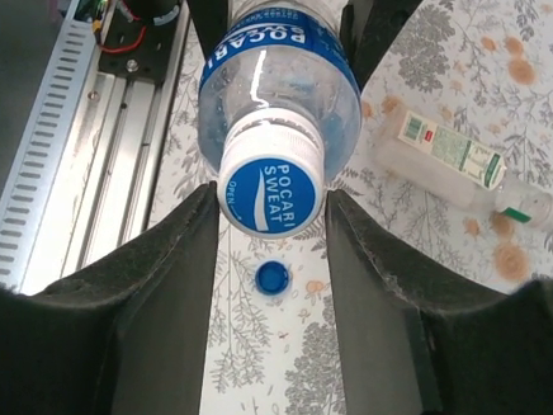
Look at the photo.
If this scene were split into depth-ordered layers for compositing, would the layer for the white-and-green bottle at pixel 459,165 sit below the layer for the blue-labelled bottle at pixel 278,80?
Yes

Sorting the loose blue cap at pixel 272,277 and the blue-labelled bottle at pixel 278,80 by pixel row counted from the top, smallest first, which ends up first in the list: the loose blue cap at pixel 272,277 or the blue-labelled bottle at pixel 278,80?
The blue-labelled bottle

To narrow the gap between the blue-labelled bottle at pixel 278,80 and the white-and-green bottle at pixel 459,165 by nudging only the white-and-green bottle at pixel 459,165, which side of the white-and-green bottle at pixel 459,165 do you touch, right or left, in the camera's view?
Right

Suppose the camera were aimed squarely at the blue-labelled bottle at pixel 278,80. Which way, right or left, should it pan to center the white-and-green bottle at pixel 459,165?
Right

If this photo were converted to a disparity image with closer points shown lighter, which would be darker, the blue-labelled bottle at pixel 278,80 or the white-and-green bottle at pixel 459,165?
The white-and-green bottle

